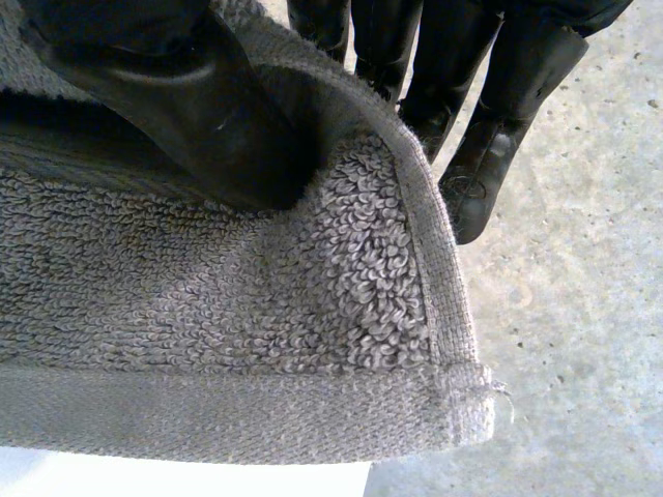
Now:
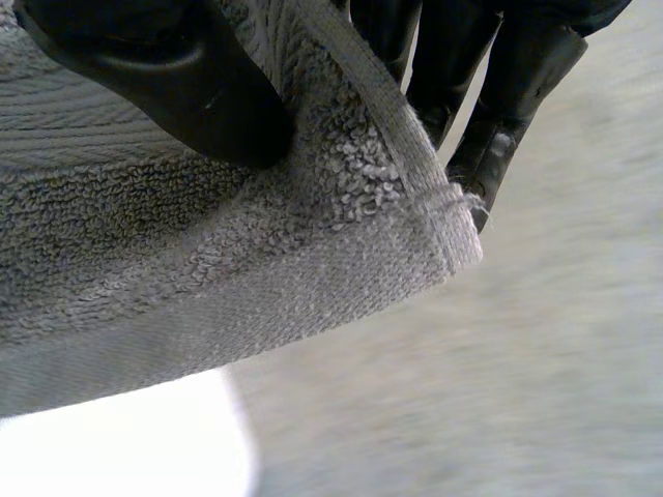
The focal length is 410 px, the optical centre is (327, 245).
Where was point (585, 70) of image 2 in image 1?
out of view
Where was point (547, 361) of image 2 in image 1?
out of view
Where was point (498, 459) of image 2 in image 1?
[638, 354]
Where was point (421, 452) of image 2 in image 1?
[552, 354]
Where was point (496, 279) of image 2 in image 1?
[633, 166]
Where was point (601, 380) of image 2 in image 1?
out of view
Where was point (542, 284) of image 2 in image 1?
out of view
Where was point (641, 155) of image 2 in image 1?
out of view
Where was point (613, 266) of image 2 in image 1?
out of view
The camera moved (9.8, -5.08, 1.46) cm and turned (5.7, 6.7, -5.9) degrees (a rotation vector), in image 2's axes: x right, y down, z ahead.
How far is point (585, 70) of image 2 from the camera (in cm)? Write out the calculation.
In image 1: out of view, so can't triangulate
Depth ≈ 45.2 cm
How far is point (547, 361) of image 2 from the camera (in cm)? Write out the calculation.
In image 1: out of view, so can't triangulate
Depth ≈ 51.1 cm
